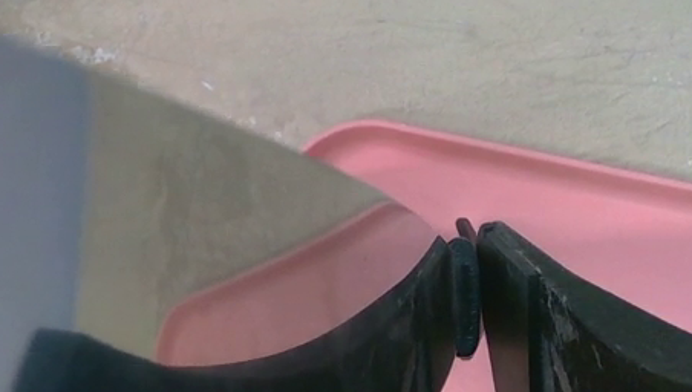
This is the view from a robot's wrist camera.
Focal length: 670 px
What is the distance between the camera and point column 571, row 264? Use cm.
approximately 23.0 cm
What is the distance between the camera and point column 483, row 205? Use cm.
approximately 23.8 cm
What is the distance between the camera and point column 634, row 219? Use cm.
approximately 22.8 cm
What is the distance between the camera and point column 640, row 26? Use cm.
approximately 24.1 cm
